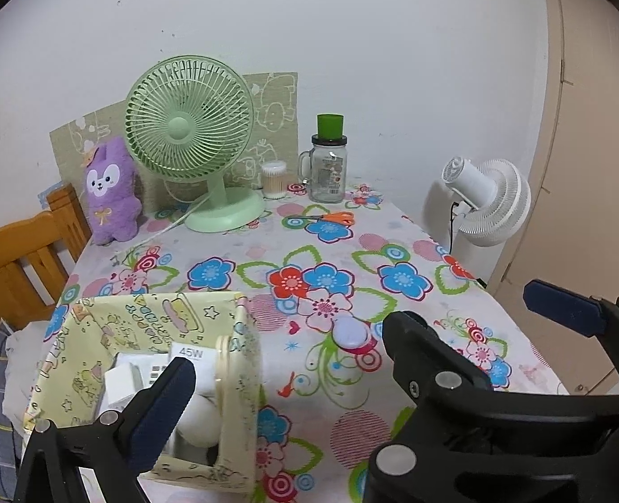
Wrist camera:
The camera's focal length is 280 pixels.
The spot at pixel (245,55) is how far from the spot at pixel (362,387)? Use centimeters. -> around 63.6 centimeters
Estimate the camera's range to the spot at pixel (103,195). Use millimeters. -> around 433 millimeters
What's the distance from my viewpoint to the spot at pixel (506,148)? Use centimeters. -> around 83.0 centimeters
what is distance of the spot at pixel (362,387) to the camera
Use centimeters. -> around 25.0 centimeters
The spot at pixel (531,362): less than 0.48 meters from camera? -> yes
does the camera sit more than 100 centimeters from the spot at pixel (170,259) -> no
